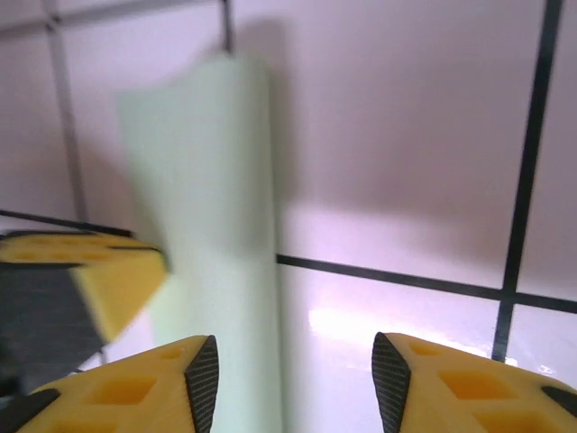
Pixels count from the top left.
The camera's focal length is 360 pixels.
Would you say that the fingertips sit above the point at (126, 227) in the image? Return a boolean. False.
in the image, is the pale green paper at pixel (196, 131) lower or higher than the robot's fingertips The pale green paper at pixel (196, 131) is higher in the image.
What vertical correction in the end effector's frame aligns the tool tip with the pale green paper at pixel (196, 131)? Move the gripper 40 mm up.
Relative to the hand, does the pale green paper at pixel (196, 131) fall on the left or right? Pretty sure it's left.
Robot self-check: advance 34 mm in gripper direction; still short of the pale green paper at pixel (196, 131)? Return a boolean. true
